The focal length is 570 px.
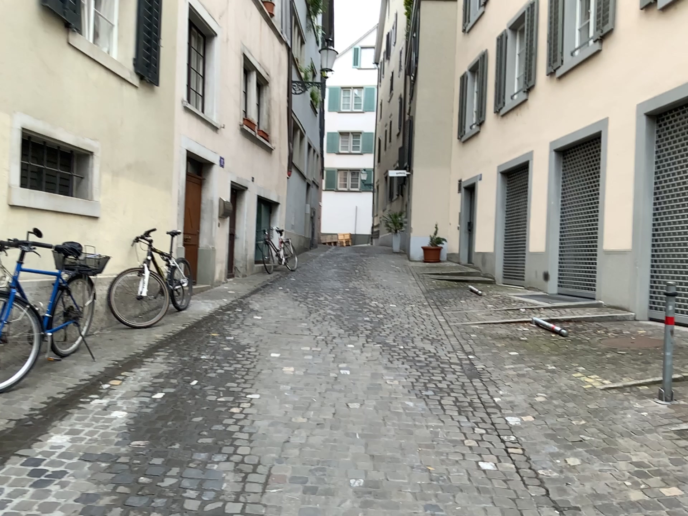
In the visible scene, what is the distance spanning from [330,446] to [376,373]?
1.61m

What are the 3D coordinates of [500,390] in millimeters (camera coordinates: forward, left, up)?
(4484, -1264, -1029)

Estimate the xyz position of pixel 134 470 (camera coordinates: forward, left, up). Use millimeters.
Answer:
(2922, 1041, -1082)

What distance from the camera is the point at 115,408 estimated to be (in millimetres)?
3777

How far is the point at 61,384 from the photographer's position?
13.7 feet

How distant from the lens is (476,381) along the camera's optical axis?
4.70 meters

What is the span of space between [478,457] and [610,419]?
114cm

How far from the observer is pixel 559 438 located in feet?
11.6

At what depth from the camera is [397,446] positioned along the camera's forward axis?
3369 mm

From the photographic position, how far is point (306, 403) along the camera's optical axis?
13.3 ft

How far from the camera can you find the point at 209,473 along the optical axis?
293cm

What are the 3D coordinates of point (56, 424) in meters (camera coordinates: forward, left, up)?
(3.46, 1.70, -1.01)

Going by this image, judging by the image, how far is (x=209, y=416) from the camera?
146 inches

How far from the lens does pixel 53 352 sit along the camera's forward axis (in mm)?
4906
